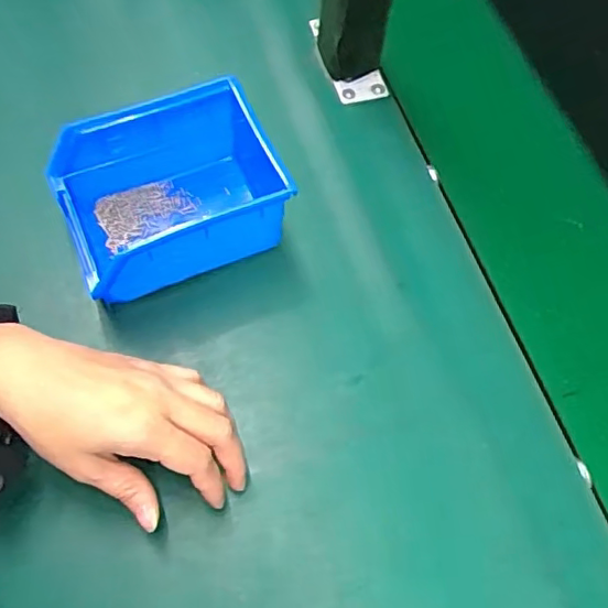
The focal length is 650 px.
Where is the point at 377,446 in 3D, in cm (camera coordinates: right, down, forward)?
(4.5, 8.9, 40.1)

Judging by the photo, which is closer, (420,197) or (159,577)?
(159,577)

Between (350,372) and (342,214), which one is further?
(342,214)

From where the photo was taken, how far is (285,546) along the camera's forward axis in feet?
1.23

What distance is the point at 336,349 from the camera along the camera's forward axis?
0.43m

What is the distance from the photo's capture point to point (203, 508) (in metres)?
0.38

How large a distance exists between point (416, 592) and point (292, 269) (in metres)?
0.22

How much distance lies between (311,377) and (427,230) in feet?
0.48

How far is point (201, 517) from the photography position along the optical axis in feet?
1.24

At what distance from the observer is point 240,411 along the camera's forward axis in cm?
40.7

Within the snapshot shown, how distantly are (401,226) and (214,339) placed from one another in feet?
0.54

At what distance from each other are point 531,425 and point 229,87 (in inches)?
11.72

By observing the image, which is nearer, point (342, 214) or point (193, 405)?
point (193, 405)

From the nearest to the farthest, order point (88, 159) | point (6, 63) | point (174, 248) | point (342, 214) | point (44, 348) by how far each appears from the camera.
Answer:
point (44, 348) < point (174, 248) < point (88, 159) < point (342, 214) < point (6, 63)

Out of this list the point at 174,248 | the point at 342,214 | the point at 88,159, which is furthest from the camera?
the point at 342,214

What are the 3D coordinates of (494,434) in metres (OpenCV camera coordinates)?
(0.120, 0.082, 0.407)

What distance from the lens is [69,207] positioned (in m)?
0.44

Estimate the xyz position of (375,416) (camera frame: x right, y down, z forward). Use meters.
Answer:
(0.045, 0.072, 0.409)

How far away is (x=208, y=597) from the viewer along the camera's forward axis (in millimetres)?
358

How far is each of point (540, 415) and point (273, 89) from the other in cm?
33.1

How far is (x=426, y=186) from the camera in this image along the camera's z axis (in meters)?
0.50

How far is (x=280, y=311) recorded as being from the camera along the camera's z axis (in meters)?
0.44

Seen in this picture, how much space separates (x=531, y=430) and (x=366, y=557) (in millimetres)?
132
